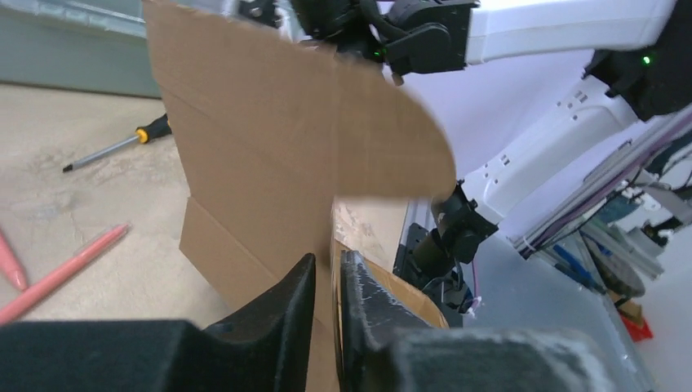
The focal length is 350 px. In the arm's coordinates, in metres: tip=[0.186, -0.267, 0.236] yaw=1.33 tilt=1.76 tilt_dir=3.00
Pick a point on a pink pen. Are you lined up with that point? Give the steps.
Pink pen: at (64, 273)
Where the gripper would land if it went straight down: (332, 256)
Gap right in the picture ~ -0.149 m
Gap up in the picture ~ 0.093 m (measured parallel to the ground, though from here the point appears below the landing spot)
Picture right, in the arm's axes = (cos(yaw), sin(yaw)) = (cos(1.33), sin(1.33)) = (0.238, 0.971)
Picture up, in the arm's axes = (-sin(yaw), cos(yaw)) = (-0.971, 0.238)
Move = gap right * picture right + gap up * picture up = -0.149 * (0.238, 0.971) + 0.093 * (-0.971, 0.238) = (-0.126, -0.123) m
New position = tip + move = (0.186, -0.267) + (-0.126, -0.123) = (0.060, -0.390) m
Length of the move = sqrt((-0.126)**2 + (-0.123)**2) = 0.176 m
Lined up (within 0.02 m)? 0.176 >= 0.02, so no
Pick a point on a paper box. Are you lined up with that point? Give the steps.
Paper box: at (299, 132)
Where the gripper would land if it went straight down: (332, 256)
Gap right in the picture ~ -0.033 m
Gap up in the picture ~ 0.019 m
Picture right, in the arm's axes = (cos(yaw), sin(yaw)) = (cos(1.33), sin(1.33)) = (0.238, 0.971)
Picture up, in the arm's axes = (-sin(yaw), cos(yaw)) = (-0.971, 0.238)
Move = gap right * picture right + gap up * picture up = -0.033 * (0.238, 0.971) + 0.019 * (-0.971, 0.238) = (-0.026, -0.028) m
New position = tip + move = (0.186, -0.267) + (-0.026, -0.028) = (0.160, -0.295) m
Length of the move = sqrt((-0.026)**2 + (-0.028)**2) = 0.038 m
Lined up (within 0.02 m)? 0.038 >= 0.02, so no
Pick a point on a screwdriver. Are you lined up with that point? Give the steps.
Screwdriver: at (157, 130)
Where the gripper would land if it went straight down: (332, 256)
Gap right in the picture ~ -0.172 m
Gap up in the picture ~ 0.318 m
Picture right, in the arm's axes = (cos(yaw), sin(yaw)) = (cos(1.33), sin(1.33)) = (0.238, 0.971)
Picture up, in the arm's axes = (-sin(yaw), cos(yaw)) = (-0.971, 0.238)
Move = gap right * picture right + gap up * picture up = -0.172 * (0.238, 0.971) + 0.318 * (-0.971, 0.238) = (-0.350, -0.091) m
New position = tip + move = (0.186, -0.267) + (-0.350, -0.091) = (-0.164, -0.358) m
Length of the move = sqrt((-0.350)**2 + (-0.091)**2) = 0.362 m
Lined up (within 0.02 m)? 0.362 >= 0.02, so no
